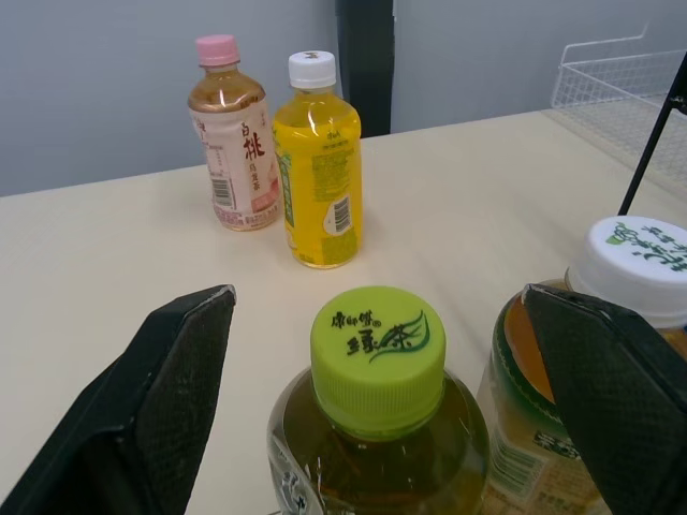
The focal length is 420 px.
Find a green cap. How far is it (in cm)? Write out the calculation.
Position in the image: (378, 338)
Endpoints: (378, 287), (378, 433)
Apparent size = 433 - 287 = 146 px
Physical size: about 3.1 cm
Depth = focal length * physical size / apparent size = 420 * 3.1 / 146 = 8.9 cm
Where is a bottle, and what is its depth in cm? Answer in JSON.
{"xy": [378, 433], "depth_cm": 8.8}
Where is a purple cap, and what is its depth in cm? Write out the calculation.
Position in the image: (218, 50)
Endpoints: (198, 52), (236, 47)
Apparent size = sqrt((236 - 198)^2 + (52 - 47)^2) = 38 px
Physical size: about 2.8 cm
Depth = focal length * physical size / apparent size = 420 * 2.8 / 38 = 30.9 cm
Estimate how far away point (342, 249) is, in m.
0.329
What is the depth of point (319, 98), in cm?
27.1
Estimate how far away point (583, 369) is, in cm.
7.9
